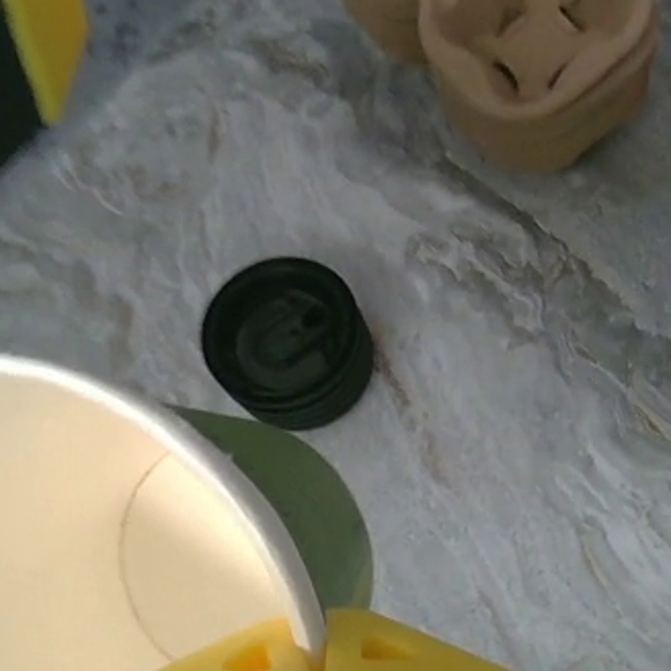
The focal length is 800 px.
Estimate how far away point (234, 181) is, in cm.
58.2
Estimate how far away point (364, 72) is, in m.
0.578
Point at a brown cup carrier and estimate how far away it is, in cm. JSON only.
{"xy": [524, 7], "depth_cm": 45.2}
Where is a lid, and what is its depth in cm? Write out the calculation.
Position in the image: (288, 341)
Edges: (229, 281), (354, 405)
Apparent span = sqrt((354 - 229)^2 + (405 - 281)^2) = 176 px
Actual span: about 10.2 cm
Depth = focal length * actual span / apparent span = 800 * 10.2 / 176 = 46.4 cm
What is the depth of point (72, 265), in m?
0.604
